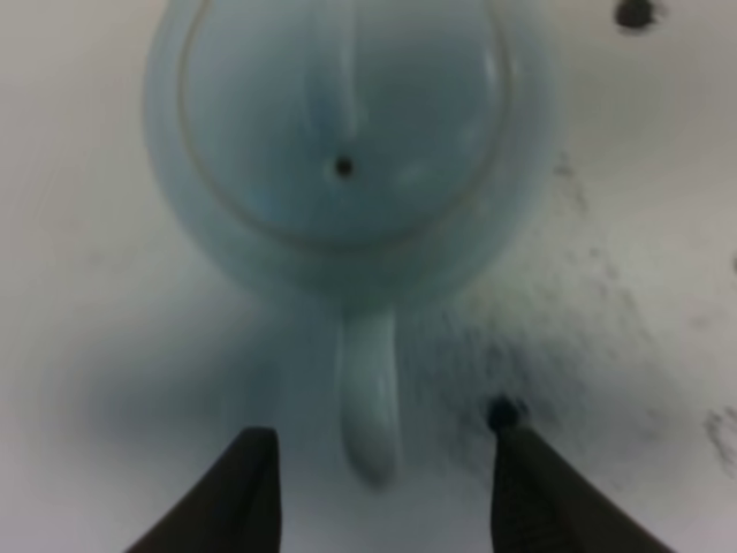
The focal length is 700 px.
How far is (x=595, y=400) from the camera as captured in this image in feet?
0.584

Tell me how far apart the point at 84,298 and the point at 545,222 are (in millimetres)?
123

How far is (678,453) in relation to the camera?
176mm

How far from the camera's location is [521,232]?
0.182 m

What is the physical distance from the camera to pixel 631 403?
0.582 ft

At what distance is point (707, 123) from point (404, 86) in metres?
0.080

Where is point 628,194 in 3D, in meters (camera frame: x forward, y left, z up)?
(0.183, -0.068, 0.020)

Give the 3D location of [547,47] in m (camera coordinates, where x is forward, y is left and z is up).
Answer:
(0.185, -0.047, 0.059)

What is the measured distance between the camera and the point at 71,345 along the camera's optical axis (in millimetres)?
189

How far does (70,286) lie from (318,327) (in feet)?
0.222

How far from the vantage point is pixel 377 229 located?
0.589 feet

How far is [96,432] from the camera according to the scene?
187 mm

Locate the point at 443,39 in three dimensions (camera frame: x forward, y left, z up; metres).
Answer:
(0.180, -0.020, 0.059)

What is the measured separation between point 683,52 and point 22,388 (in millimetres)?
195

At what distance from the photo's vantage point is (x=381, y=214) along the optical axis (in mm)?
179

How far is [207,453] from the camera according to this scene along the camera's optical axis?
0.601 feet

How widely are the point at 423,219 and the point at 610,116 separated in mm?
56

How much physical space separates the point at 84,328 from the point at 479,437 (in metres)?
0.108
